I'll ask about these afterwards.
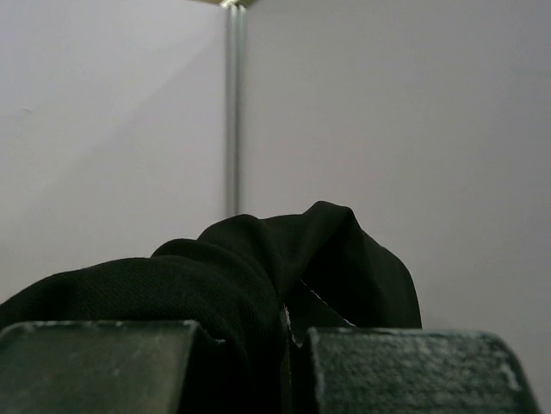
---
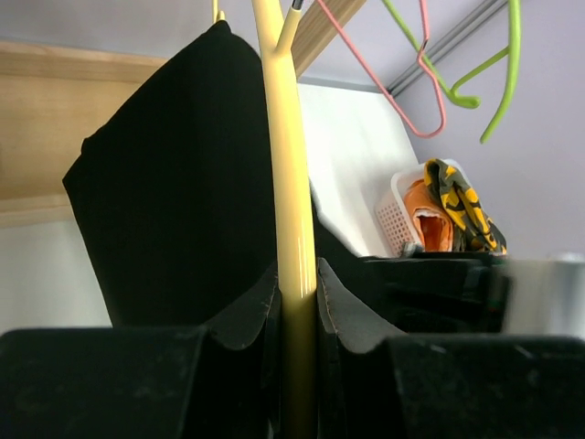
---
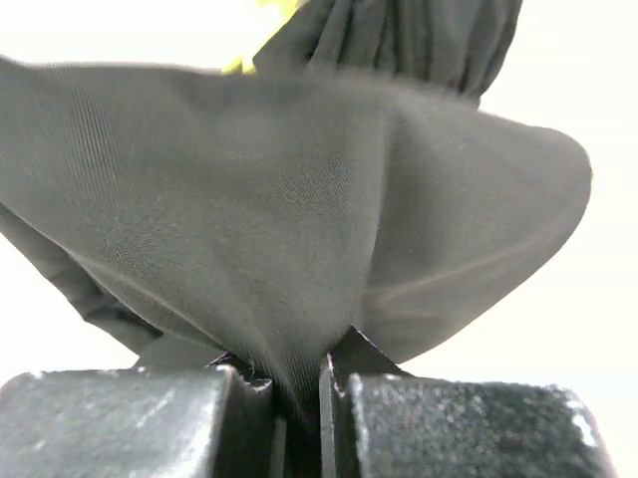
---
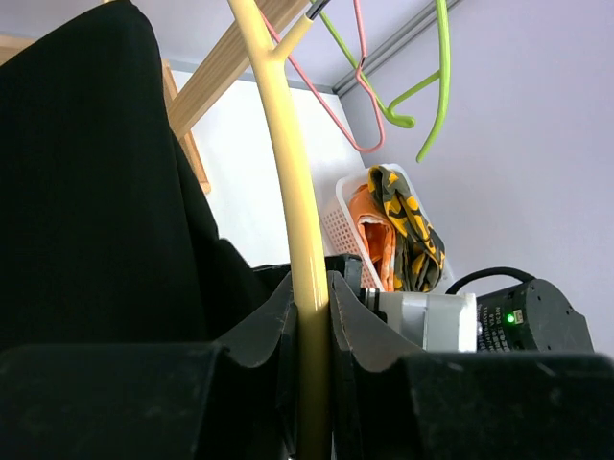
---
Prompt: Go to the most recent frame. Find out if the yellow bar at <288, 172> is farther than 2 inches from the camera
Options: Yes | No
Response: Yes

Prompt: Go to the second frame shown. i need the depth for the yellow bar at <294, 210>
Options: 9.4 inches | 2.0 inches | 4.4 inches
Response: 4.4 inches

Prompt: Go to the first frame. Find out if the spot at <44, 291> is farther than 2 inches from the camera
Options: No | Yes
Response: Yes

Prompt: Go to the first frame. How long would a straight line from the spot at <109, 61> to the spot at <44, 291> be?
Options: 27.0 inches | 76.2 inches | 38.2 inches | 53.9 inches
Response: 27.0 inches

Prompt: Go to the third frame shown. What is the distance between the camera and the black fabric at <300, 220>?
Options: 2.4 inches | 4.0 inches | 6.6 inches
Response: 4.0 inches

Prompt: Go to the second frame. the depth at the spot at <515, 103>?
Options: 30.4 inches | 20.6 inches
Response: 30.4 inches

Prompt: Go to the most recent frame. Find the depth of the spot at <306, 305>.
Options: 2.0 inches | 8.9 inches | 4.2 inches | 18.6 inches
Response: 4.2 inches

